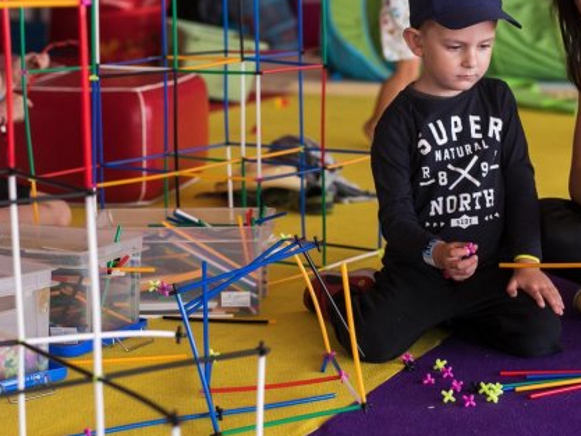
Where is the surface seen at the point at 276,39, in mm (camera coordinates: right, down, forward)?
(-74, -934, 6716)

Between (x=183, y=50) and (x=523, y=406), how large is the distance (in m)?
3.87

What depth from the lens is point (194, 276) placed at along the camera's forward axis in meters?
2.47

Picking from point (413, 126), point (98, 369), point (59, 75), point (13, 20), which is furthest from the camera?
point (13, 20)

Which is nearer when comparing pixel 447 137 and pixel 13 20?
pixel 447 137

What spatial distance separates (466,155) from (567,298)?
0.44 metres

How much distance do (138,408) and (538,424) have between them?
0.61 m

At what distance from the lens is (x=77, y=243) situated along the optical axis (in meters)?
2.38

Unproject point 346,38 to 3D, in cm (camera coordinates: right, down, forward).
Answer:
(26, -83, 593)

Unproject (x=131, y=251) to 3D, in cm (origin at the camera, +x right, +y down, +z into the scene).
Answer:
(-28, 6, 229)

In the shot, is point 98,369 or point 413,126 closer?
point 98,369

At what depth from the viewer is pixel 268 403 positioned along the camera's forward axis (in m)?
1.99

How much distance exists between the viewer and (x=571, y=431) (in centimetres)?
185

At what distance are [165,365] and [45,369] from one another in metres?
0.80

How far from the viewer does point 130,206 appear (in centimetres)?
323

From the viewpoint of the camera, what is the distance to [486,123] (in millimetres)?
2278

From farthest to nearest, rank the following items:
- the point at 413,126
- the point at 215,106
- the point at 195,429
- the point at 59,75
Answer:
1. the point at 215,106
2. the point at 59,75
3. the point at 413,126
4. the point at 195,429

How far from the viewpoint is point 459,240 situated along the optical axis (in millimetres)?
2274

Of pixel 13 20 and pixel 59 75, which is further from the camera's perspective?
pixel 13 20

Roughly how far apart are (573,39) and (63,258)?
0.99 metres

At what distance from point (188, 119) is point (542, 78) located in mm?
2572

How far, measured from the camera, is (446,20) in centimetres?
213

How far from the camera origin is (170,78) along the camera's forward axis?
359 centimetres
